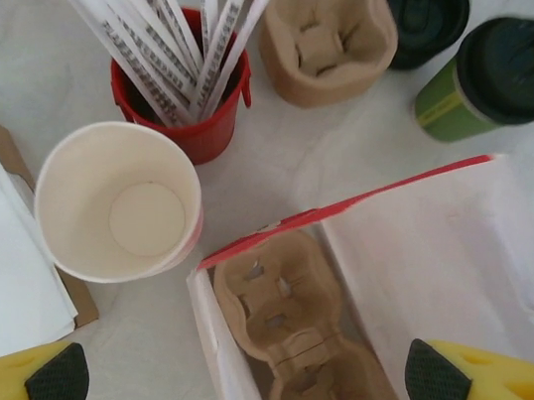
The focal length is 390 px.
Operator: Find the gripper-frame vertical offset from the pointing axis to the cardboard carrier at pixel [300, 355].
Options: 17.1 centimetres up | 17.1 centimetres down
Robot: 17.1 centimetres down
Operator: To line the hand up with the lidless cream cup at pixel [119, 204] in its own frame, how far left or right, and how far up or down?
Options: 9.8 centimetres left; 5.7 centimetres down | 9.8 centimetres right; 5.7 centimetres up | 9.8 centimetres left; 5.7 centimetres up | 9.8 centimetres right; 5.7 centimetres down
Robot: 9.8 centimetres left; 5.7 centimetres down
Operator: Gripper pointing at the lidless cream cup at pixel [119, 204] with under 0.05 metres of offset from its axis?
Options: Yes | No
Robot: No
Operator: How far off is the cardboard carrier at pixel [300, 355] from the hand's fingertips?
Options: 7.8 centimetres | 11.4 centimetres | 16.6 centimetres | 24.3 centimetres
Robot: 24.3 centimetres
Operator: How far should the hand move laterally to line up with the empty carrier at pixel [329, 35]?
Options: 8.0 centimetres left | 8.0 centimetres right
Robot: 8.0 centimetres right
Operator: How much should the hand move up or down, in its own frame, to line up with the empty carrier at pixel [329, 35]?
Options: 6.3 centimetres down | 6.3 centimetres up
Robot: 6.3 centimetres up
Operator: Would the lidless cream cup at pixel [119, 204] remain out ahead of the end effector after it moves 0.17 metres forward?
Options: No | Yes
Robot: Yes
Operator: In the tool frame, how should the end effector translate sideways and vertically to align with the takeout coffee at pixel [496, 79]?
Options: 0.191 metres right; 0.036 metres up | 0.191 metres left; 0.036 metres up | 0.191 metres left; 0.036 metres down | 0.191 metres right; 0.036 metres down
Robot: 0.191 metres right; 0.036 metres up
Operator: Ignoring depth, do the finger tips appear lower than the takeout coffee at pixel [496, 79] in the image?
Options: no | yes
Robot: yes
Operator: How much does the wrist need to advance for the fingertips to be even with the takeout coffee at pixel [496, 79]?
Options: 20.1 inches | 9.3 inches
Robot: 9.3 inches
